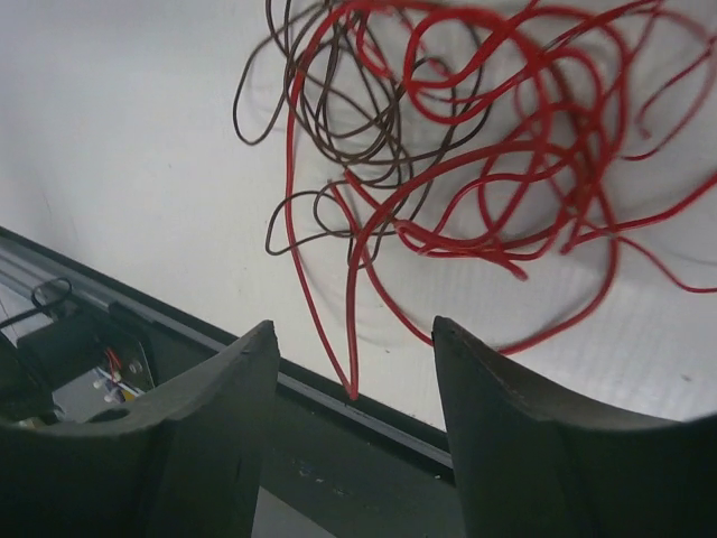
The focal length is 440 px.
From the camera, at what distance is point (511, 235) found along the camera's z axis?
6.97 inches

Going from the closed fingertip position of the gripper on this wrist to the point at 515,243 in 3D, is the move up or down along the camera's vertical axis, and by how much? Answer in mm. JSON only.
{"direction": "up", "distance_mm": 30}

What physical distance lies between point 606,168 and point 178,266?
0.956 ft

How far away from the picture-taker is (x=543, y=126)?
5.77 inches

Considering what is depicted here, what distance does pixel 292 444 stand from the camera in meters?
0.338

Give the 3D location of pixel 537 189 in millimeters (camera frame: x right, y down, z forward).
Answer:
(67, -32, 164)

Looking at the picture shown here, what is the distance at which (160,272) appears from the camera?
1.159 feet

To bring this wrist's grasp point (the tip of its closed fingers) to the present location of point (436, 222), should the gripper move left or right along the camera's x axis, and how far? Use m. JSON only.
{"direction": "right", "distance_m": 0.035}

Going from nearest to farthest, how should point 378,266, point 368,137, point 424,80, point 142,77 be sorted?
point 424,80
point 368,137
point 378,266
point 142,77

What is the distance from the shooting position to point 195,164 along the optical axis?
0.891 ft

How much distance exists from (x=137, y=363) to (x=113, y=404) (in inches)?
6.28

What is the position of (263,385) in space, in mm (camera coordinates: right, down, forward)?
(-27, 31, 122)

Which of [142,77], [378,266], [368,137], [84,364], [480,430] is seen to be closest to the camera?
[480,430]

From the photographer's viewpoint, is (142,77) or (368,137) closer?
(368,137)

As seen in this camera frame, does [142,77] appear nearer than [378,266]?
No

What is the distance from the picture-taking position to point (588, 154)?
14.8 cm

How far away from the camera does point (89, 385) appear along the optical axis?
1.875 ft

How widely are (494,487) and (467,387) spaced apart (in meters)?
0.024

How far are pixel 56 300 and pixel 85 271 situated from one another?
6.9 centimetres

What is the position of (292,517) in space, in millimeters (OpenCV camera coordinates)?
(-60, 218, 390)

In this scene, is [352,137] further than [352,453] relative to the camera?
No

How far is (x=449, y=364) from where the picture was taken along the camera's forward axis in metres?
0.123

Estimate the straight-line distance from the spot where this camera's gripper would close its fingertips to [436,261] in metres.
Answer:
0.069

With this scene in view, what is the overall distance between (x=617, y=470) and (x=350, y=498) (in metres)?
0.311

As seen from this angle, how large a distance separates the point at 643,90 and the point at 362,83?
0.104m

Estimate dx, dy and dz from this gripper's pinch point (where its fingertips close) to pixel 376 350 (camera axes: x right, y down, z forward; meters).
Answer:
(0.011, 0.025, 0.100)

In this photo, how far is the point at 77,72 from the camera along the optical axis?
0.995ft
